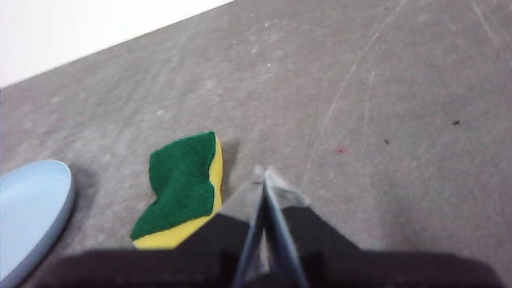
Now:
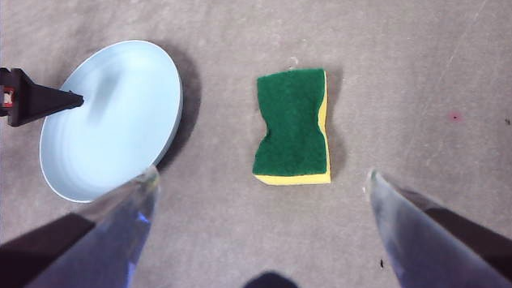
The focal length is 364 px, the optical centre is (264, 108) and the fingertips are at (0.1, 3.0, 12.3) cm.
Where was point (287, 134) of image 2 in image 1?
[173, 189]
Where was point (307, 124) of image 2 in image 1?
[196, 177]
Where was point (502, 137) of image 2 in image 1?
[385, 154]
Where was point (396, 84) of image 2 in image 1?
[286, 141]
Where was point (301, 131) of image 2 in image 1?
[188, 181]
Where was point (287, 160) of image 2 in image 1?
[169, 211]
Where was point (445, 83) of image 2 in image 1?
[327, 130]
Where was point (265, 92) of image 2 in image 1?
[156, 162]
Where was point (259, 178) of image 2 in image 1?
[140, 247]
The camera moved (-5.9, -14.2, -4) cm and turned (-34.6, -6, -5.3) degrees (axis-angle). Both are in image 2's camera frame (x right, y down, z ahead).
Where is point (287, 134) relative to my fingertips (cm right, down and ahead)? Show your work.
In image 1: (173, 189)
Lens distortion: small
Corrected for the turn = (173, 189) rotated by (34.6, 6, 5.3) degrees = (213, -46)
Disparity in y = -46 - 134 = -180 px
Pixels from centre = -46 - 108 = -154 px
Depth = (focal length * move down - pixels from centre * move ahead) / disparity = (364 * (-14.2) - (-154) * (-4)) / (-180) = (-5168.8 - 616) / (-180) = -5784.8 / (-180) = 32.1 cm
Right of the camera = (x - centre x) * depth / focal length = (287 - 264) * 32.1 / 364 = 2.0 cm
Down from the camera = (y - centre y) * depth / focal length = (134 - 108) * 32.1 / 364 = 2.3 cm
From the fingertips = (right, down, depth) - fingertips = (2.0, 2.3, 32.1) - (0.1, 3.0, 12.3) = (1.9, -0.7, 19.8) cm
Is that point where the fingertips would close? no
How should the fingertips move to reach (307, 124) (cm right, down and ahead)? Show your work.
In image 1: (196, 177)
Lens distortion: small
Corrected for the turn = (196, 177) rotated by (34.6, 6, 5.3) degrees = (237, -58)
Disparity in y = -58 - 124 = -182 px
Pixels from centre = -58 - 108 = -166 px
Depth = (focal length * move down - pixels from centre * move ahead) / disparity = (364 * (-14.2) - (-166) * (-4)) / (-182) = (-5168.8 - 664) / (-182) = -5832.8 / (-182) = 32.0 cm
Right of the camera = (x - centre x) * depth / focal length = (307 - 264) * 32.0 / 364 = 3.8 cm
Down from the camera = (y - centre y) * depth / focal length = (124 - 108) * 32.0 / 364 = 1.4 cm
From the fingertips = (right, down, depth) - fingertips = (3.8, 1.4, 32.0) - (0.1, 3.0, 12.3) = (3.7, -1.6, 19.7) cm
Is that point where the fingertips would close? no
